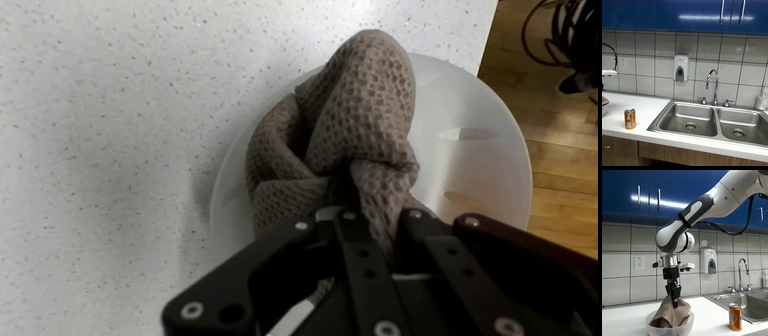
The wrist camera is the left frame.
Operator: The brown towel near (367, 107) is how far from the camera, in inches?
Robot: 5.0 in.
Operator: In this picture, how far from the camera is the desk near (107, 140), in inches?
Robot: 10.1 in.
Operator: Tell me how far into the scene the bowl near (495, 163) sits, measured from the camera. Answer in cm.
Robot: 23.4 cm.
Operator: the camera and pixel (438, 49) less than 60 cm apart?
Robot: Yes.
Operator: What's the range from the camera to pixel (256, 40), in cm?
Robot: 25.1 cm.
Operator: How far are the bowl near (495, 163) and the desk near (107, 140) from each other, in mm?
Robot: 278 mm.
